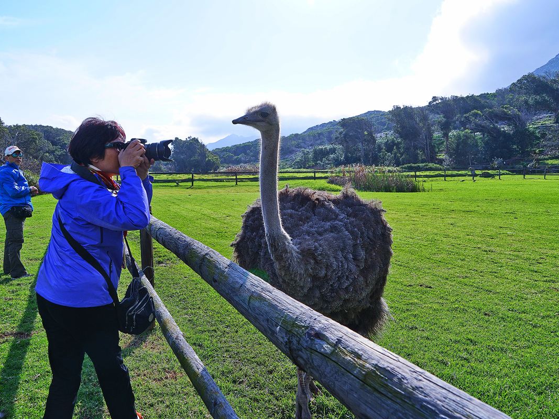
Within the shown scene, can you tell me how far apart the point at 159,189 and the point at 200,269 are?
2161 centimetres

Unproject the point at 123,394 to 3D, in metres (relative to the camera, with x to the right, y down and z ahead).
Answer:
(-0.85, 1.01, 1.81)

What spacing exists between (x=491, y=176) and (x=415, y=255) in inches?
1175

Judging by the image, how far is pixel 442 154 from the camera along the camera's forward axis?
5868 cm

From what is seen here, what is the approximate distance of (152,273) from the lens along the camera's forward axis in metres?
4.22

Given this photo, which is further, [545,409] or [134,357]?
[134,357]

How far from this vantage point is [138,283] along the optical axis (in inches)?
74.8

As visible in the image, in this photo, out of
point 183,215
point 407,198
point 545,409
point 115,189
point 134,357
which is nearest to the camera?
point 115,189

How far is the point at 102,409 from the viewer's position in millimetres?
2585

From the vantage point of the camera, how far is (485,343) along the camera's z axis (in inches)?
141

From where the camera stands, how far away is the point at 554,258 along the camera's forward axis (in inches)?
239

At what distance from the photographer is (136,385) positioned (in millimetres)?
2879

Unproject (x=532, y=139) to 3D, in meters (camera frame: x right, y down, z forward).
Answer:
(36.83, -10.22, 50.52)

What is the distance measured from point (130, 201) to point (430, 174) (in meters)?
34.5

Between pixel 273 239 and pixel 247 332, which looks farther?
pixel 247 332

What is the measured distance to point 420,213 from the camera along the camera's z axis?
10.9 metres

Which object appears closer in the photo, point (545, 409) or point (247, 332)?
point (545, 409)

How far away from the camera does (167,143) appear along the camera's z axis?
2.05 metres

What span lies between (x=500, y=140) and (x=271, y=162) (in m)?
57.6

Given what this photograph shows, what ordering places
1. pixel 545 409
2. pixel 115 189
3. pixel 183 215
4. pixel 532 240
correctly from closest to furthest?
pixel 115 189
pixel 545 409
pixel 532 240
pixel 183 215

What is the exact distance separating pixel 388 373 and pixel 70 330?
1.60 m

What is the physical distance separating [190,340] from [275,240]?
173 cm

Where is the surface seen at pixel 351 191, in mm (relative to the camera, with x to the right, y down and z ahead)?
(860, -218, 4091)
